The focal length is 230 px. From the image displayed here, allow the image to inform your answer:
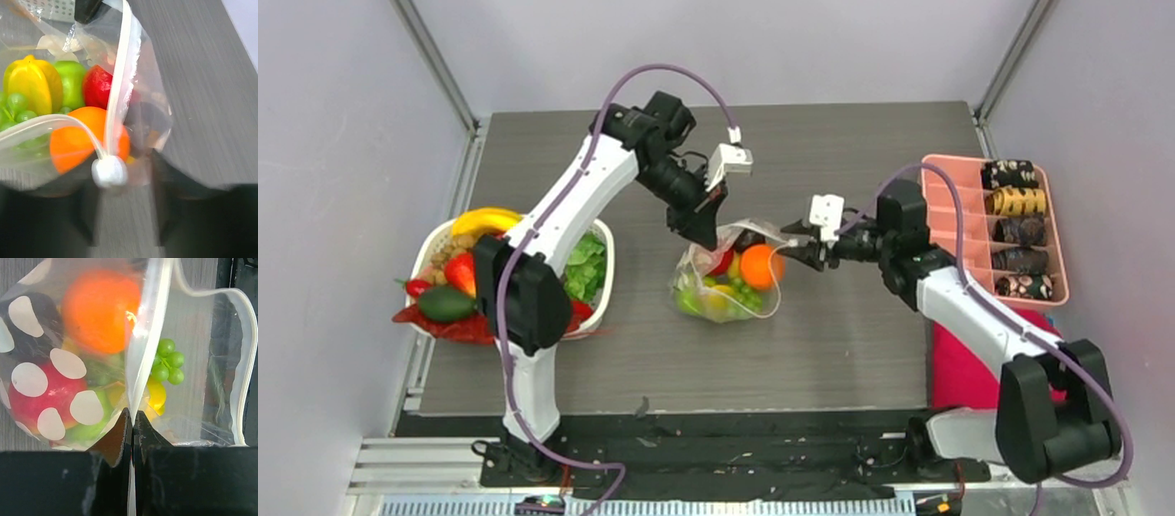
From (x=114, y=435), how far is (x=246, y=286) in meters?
0.420

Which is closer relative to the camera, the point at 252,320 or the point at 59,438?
the point at 59,438

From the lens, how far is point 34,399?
208mm

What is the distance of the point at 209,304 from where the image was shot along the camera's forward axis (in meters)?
0.376

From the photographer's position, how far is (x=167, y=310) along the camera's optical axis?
35.1 cm

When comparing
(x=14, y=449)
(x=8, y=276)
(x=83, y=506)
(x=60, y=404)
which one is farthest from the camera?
(x=14, y=449)

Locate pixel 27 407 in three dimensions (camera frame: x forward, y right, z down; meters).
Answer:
(0.209, -0.093, 0.018)

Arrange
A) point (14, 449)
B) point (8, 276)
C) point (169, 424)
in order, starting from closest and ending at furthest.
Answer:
point (8, 276)
point (14, 449)
point (169, 424)

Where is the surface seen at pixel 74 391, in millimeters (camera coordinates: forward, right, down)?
(212, -50, 4)

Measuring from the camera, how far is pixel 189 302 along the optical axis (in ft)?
1.188

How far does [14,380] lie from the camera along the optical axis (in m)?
0.205

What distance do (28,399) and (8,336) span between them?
0.057 metres

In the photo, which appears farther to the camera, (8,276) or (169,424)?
(169,424)

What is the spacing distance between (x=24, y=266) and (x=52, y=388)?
7.00 inches

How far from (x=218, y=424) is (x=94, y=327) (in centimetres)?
31.8

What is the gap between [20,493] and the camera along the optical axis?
0.102ft

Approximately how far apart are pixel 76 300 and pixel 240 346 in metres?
0.333

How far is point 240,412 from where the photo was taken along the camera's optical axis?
0.415 m

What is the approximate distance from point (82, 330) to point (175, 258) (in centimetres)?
24.2

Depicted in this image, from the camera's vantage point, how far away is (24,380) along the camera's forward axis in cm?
20.4

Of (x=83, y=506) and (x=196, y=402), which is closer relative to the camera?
(x=83, y=506)

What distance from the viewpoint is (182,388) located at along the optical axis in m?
0.376

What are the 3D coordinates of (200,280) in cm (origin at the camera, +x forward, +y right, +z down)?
(36.4, 11.7, -17.6)
